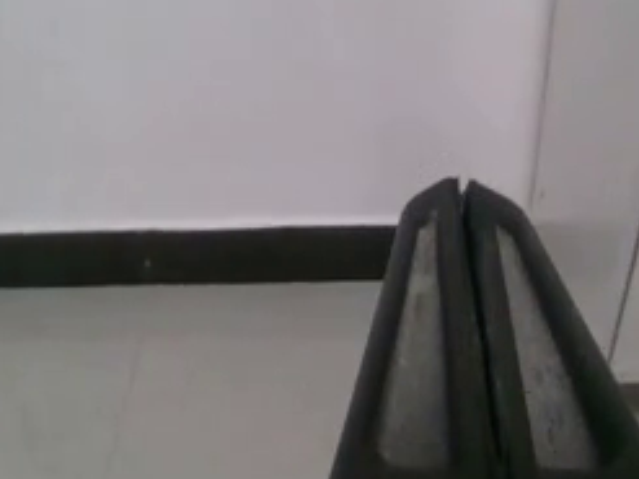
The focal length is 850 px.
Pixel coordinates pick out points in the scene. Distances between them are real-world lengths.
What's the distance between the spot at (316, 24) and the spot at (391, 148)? I get 11.7 cm.
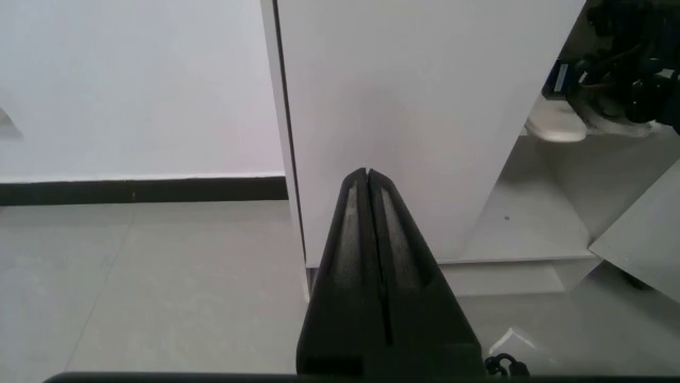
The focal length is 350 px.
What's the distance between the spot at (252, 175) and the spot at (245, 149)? I get 5.3 cm.
